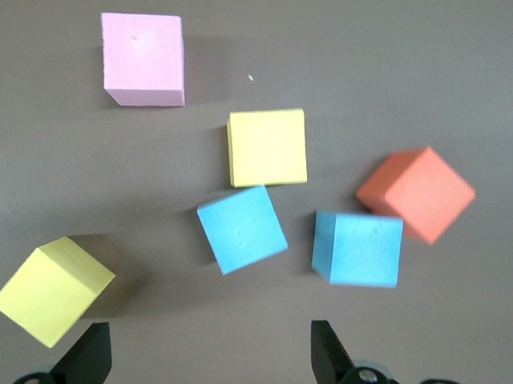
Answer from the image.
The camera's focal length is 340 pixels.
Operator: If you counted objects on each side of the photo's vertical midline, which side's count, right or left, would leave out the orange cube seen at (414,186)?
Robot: Left.
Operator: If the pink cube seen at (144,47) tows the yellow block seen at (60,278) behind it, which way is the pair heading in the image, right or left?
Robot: Right.
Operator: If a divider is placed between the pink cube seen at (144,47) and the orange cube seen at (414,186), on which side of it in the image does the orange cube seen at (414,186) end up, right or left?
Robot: Right.
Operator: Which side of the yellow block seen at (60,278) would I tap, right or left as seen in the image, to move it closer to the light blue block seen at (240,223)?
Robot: Left.
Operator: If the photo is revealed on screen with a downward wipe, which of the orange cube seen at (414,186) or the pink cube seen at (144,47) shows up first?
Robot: The pink cube.
